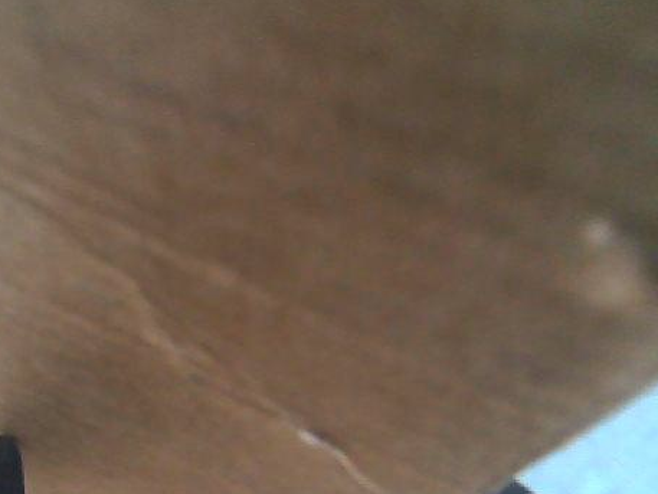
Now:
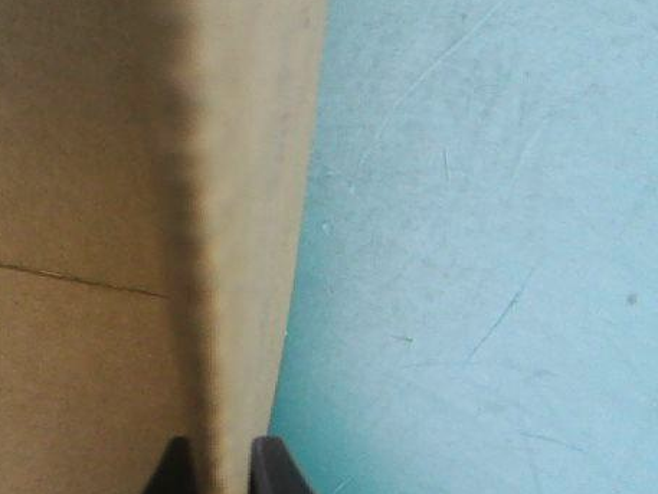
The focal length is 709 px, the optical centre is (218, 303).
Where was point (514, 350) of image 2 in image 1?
out of view
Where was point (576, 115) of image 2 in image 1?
out of view
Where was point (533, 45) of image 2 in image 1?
out of view
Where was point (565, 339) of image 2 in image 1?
out of view
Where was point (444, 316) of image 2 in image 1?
out of view
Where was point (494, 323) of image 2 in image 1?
out of view
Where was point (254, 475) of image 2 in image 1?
on the gripper
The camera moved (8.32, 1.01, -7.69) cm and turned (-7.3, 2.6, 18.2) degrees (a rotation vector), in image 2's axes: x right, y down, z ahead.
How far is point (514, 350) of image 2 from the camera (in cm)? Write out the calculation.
Match in image 1: out of view, so can't triangulate
Depth by eye ≈ 23.9 cm
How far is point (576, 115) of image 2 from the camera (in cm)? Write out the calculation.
Match in image 1: out of view, so can't triangulate
Depth by eye ≈ 25.1 cm
